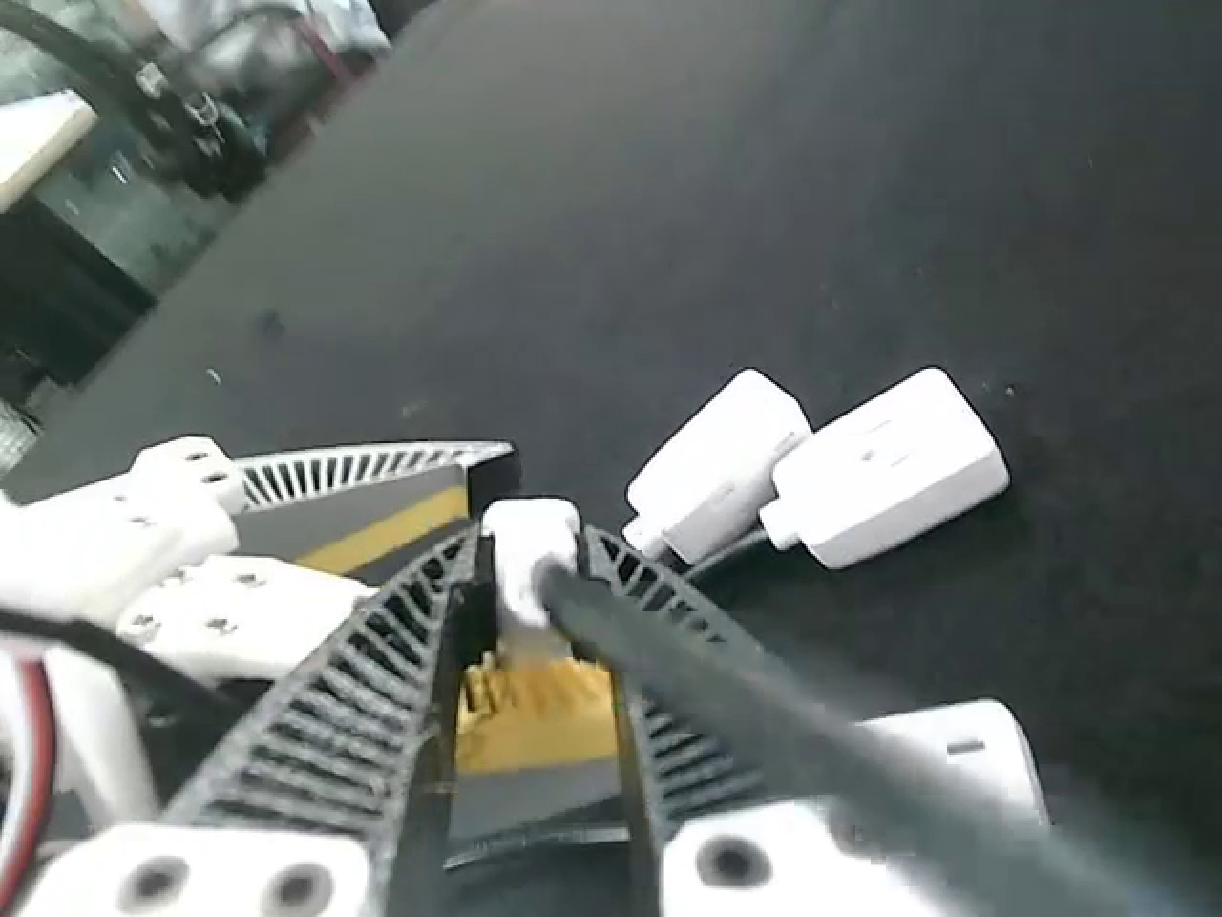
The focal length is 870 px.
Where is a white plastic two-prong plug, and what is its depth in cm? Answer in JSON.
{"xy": [529, 535], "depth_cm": 12.7}
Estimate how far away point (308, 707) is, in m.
0.09
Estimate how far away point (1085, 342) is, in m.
0.22
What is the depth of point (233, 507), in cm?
17.4
